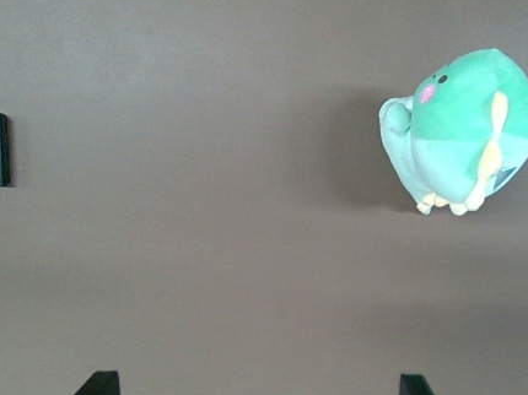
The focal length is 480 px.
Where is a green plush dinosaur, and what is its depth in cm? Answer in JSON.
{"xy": [459, 138], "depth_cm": 37.2}
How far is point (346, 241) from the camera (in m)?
0.57
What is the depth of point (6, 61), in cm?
54.1
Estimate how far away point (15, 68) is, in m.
0.54
